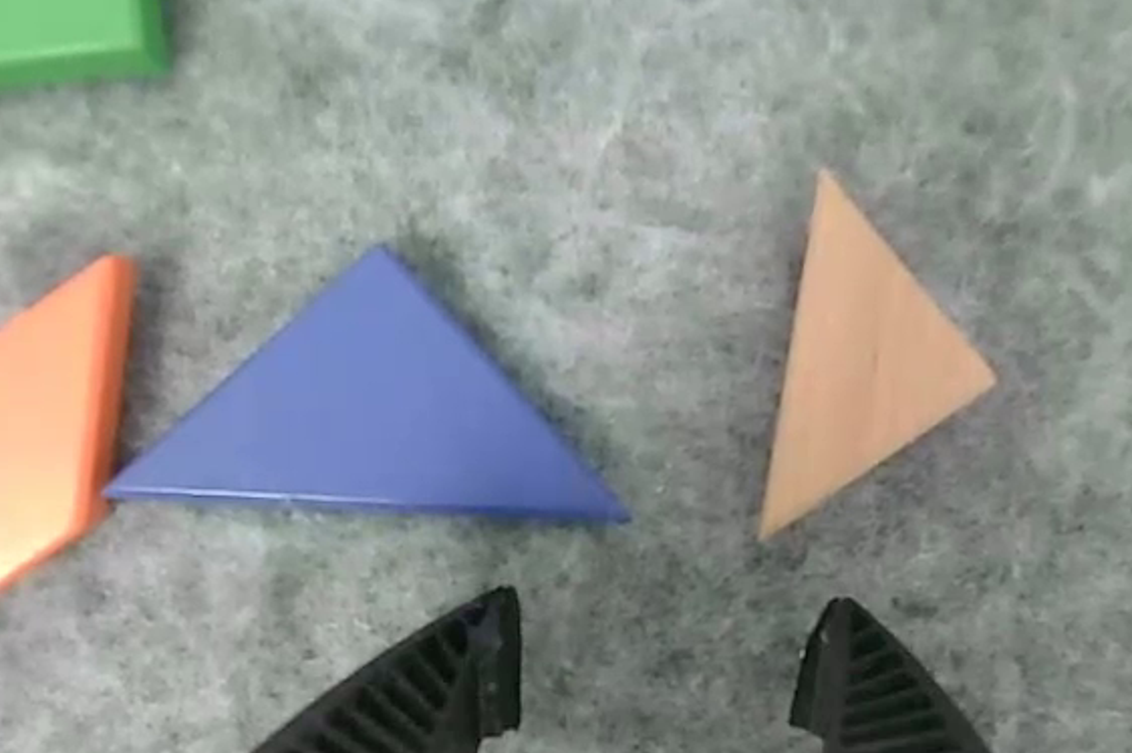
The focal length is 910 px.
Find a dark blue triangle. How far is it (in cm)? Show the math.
Pixel: (365, 401)
Edge pixels: (366, 509), (379, 247)
Span in the image = √((379 − 366)² + (509 − 247)²) = 262 px
Actual span ≈ 3.3 cm
Distance = focal length × actual span / span in the image = 910 × 3.3 / 262 = 11.5 cm
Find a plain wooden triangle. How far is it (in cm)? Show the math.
Pixel: (871, 363)
Edge pixels: (788, 353), (989, 387)
Span in the image = √((989 − 788)² + (387 − 353)²) = 204 px
Actual span ≈ 2.5 cm
Distance = focal length × actual span / span in the image = 910 × 2.5 / 204 = 11.2 cm
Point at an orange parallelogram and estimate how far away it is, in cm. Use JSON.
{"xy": [5, 454], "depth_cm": 11.3}
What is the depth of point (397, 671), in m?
0.10
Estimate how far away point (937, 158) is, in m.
0.12
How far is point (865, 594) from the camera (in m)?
0.13
